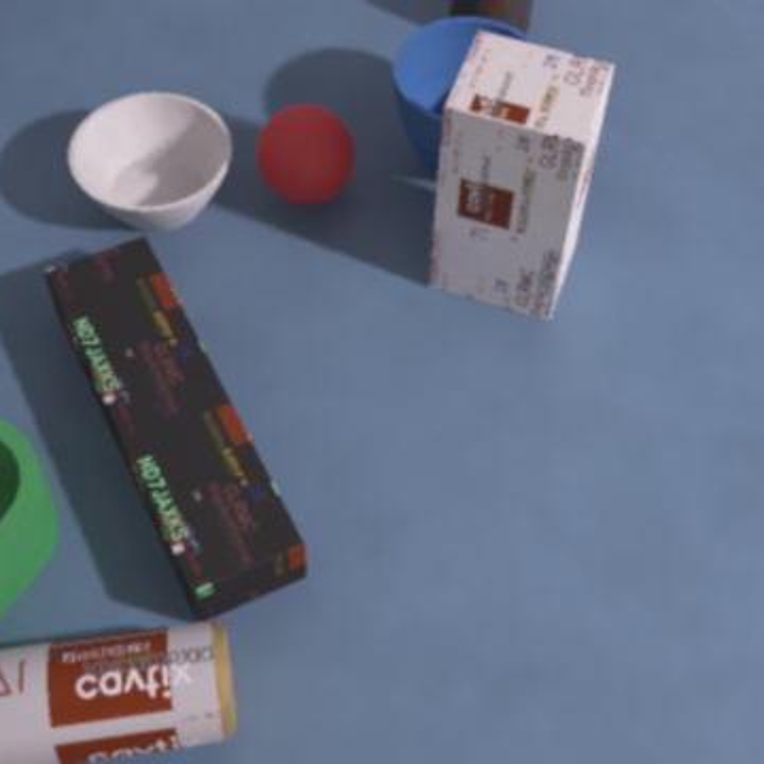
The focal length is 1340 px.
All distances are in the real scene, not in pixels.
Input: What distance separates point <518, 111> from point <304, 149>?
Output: Approximately 6.0in
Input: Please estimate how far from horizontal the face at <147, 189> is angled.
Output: Approximately 0°
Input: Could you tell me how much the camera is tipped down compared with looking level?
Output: Approximately 56°
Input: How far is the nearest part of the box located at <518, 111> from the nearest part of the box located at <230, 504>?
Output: Approximately 5.4in
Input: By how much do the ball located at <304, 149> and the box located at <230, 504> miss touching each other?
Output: Approximately 3.2in
